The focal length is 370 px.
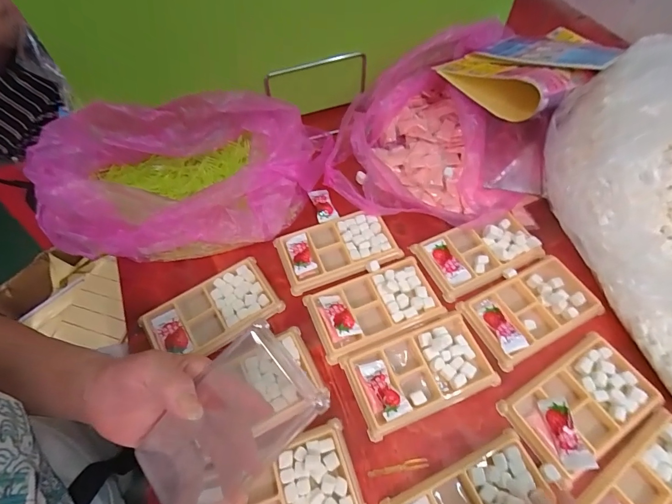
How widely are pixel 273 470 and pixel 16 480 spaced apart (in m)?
0.177

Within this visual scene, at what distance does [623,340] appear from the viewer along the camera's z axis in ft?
1.288

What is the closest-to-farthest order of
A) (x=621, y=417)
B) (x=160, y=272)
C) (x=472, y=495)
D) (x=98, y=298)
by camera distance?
(x=472, y=495), (x=621, y=417), (x=160, y=272), (x=98, y=298)

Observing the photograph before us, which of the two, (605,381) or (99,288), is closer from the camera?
(605,381)

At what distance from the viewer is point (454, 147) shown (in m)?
0.522

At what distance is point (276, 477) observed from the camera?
0.313 m

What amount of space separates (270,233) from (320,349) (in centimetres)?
15.1

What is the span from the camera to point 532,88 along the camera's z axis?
41.4cm

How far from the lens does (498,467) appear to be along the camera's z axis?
314 mm

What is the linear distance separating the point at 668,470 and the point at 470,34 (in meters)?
0.546

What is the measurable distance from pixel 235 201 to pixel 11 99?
834mm

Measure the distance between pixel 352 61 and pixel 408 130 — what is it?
0.415 feet

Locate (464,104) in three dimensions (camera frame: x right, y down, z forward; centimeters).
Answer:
(16.7, -19.2, 47.6)

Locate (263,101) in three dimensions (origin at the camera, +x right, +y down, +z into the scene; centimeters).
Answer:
(-9.5, -19.7, 47.8)

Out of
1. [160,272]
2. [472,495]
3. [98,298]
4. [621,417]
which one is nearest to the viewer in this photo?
[472,495]

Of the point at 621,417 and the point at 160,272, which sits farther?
the point at 160,272

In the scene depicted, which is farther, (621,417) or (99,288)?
(99,288)

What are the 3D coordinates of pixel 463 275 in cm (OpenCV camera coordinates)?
(14.5, 2.6, 41.6)

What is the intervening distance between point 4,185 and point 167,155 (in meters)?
0.859

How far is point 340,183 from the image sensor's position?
18.83 inches

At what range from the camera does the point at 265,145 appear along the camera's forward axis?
48.2cm

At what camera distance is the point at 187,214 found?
0.428m

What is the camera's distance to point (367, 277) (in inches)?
16.33
